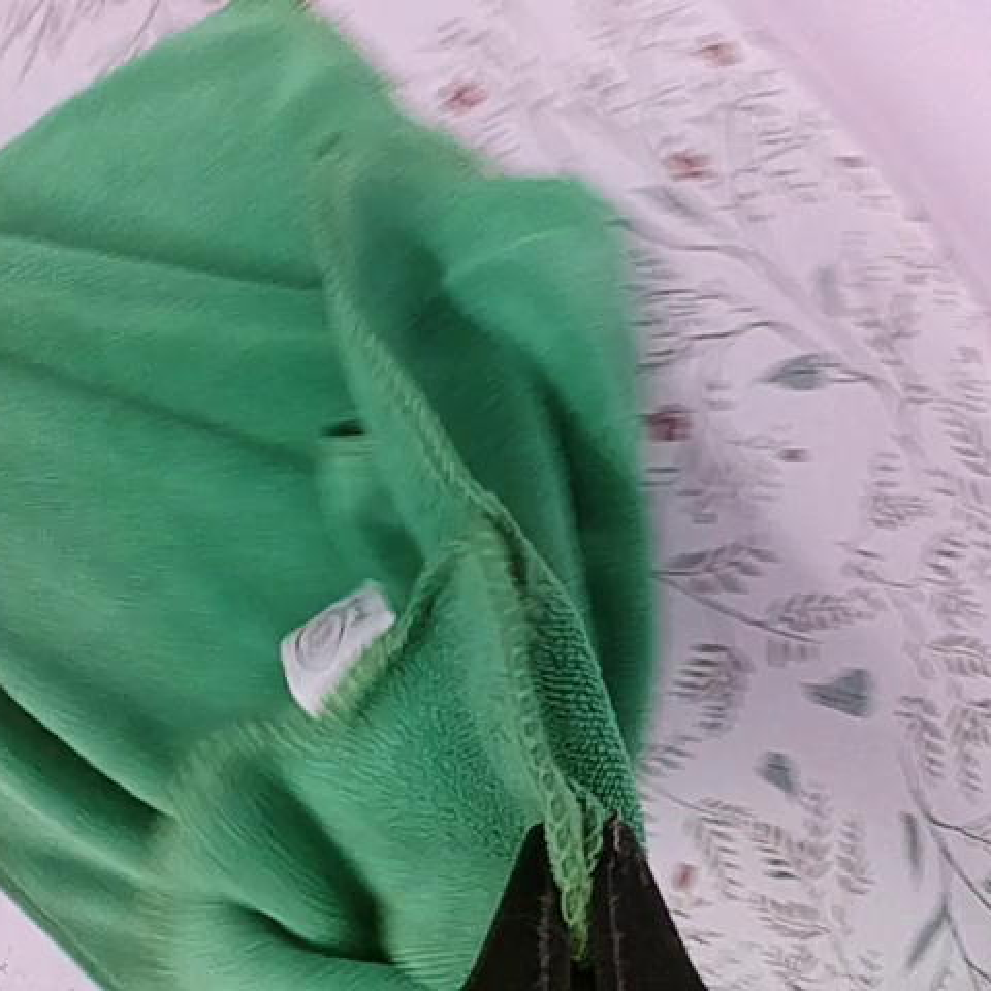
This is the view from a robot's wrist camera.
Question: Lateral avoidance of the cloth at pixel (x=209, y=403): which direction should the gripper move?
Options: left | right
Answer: right

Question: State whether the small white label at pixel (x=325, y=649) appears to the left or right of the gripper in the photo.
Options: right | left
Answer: left

